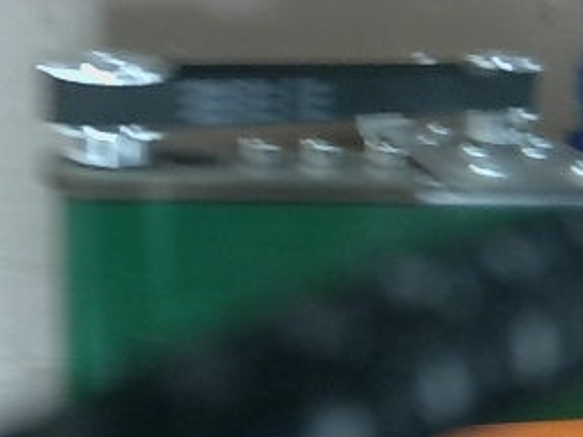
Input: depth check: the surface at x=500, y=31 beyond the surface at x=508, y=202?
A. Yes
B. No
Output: A
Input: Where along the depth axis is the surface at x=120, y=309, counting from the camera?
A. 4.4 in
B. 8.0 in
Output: B
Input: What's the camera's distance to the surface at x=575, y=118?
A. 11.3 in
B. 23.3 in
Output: A
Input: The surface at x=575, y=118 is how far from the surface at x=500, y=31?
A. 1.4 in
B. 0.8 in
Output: A
